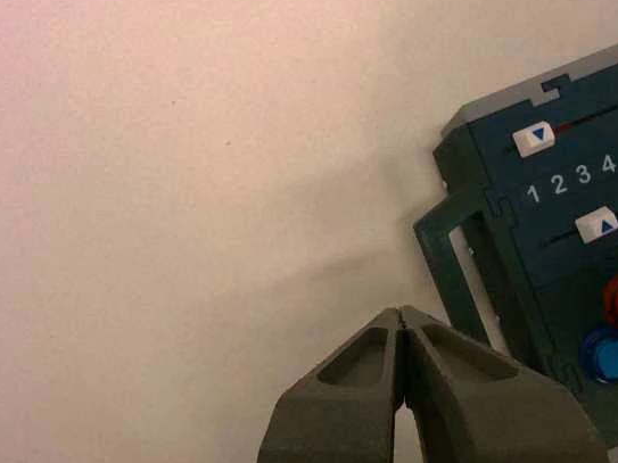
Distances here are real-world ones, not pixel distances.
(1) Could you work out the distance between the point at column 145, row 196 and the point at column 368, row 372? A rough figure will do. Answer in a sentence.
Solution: The segment joining the point at column 145, row 196 and the point at column 368, row 372 has a length of 32 cm.
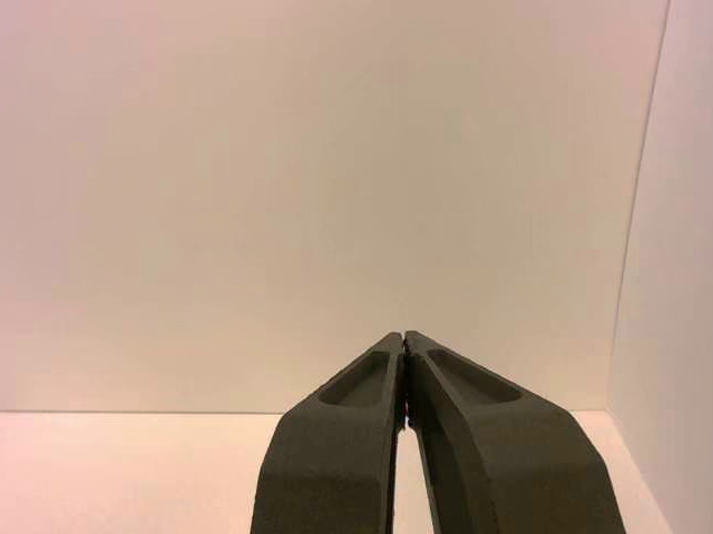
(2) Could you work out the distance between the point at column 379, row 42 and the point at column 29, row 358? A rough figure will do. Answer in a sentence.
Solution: The segment joining the point at column 379, row 42 and the point at column 29, row 358 has a length of 57 cm.
